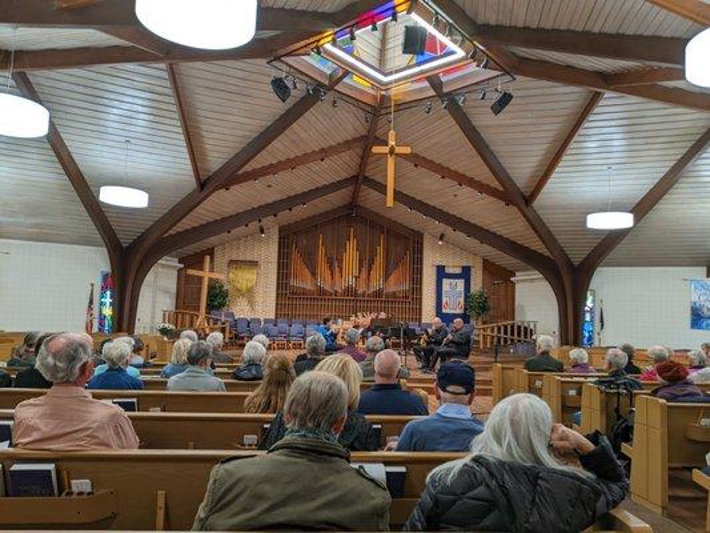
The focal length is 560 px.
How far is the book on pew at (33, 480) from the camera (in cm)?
180.4
